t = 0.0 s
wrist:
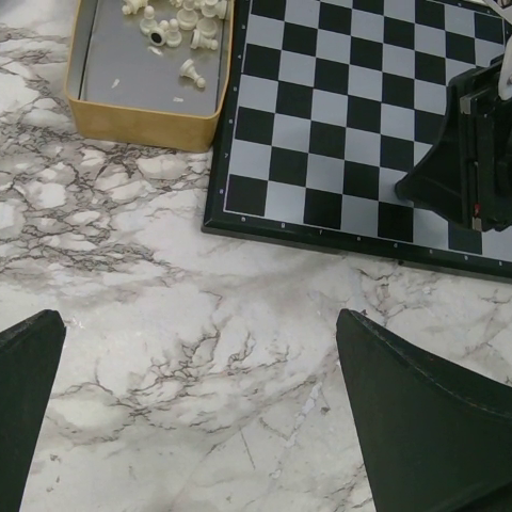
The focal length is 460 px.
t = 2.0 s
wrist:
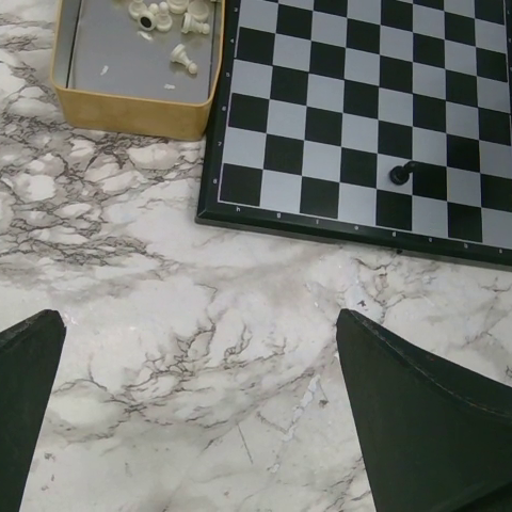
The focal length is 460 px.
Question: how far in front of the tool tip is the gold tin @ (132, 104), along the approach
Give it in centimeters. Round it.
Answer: 22

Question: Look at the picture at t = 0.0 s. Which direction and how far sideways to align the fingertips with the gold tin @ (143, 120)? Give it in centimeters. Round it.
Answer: left: 5

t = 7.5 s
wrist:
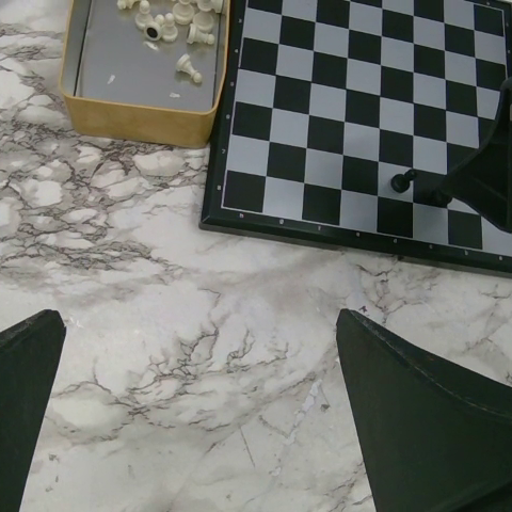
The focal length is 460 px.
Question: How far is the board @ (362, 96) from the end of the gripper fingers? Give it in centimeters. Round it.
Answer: 33

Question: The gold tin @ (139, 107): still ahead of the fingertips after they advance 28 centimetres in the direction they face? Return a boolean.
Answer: False

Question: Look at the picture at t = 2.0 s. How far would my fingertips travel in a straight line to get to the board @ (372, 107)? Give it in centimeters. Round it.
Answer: 32

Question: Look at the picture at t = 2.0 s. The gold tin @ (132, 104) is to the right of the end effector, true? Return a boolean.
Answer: False

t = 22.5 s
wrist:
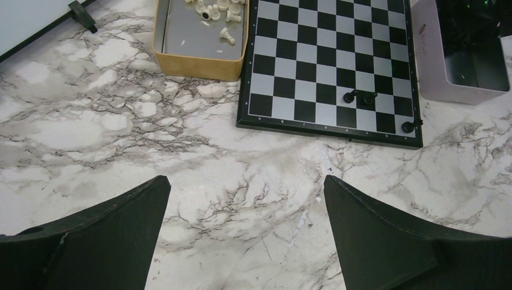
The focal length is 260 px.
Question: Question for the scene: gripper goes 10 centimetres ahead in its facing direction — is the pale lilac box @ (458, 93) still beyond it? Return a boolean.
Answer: True

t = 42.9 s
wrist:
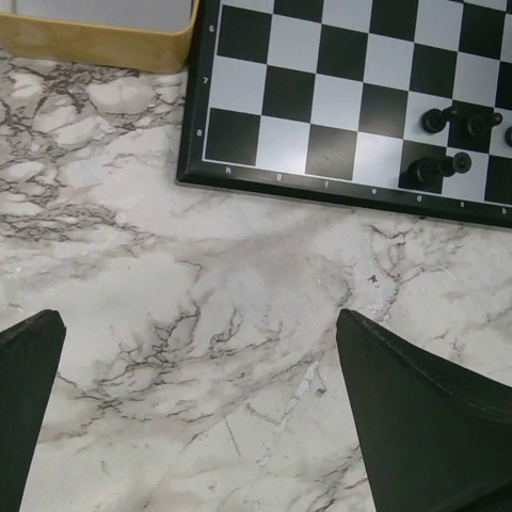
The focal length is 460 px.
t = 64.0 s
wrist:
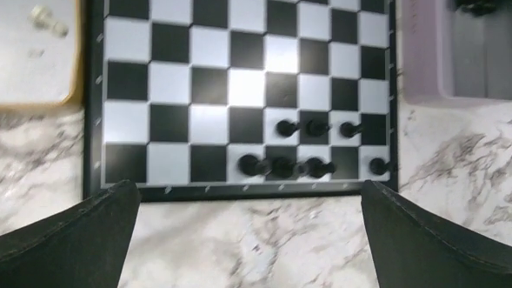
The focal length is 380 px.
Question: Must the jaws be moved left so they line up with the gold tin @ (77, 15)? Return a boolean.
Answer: True

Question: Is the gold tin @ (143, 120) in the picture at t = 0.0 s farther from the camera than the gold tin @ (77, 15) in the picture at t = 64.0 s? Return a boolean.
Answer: True

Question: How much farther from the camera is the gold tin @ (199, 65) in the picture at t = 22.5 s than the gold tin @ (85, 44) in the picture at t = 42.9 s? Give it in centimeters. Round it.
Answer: 9

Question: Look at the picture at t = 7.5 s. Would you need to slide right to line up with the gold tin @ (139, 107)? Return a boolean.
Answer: False

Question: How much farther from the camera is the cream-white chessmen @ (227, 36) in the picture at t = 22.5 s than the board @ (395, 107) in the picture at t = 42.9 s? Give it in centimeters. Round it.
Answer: 9

